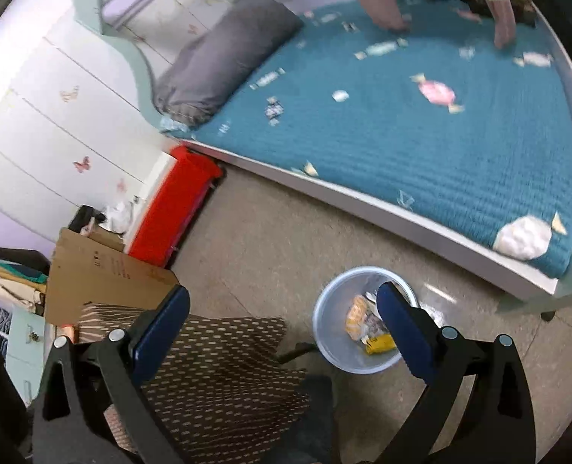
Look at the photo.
From the camera, the point at (x=134, y=263) is more distant than the point at (x=394, y=185) by 0.83 m.
Comparing the point at (x=474, y=259) with the point at (x=370, y=94), the nearer to the camera is the point at (x=474, y=259).
The z-distance from the camera to the point at (x=219, y=314) is 1.10 m.
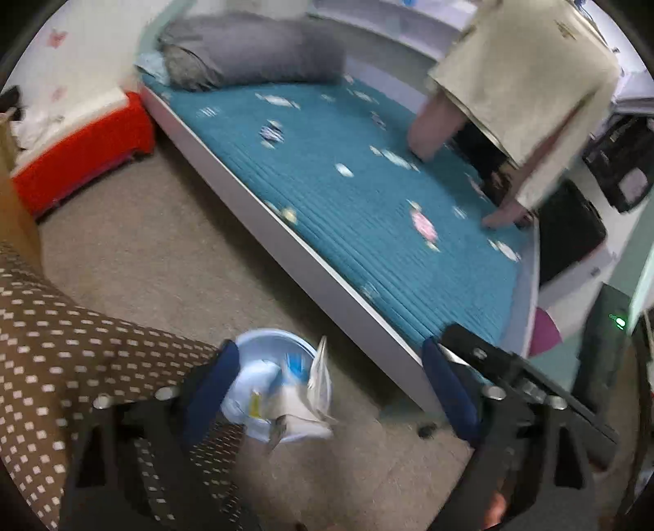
Comparing the point at (x=477, y=366) with the point at (x=398, y=211), the nearer to the camera is the point at (x=477, y=366).
The z-distance from the camera to the point at (x=511, y=237) is 0.81 m.
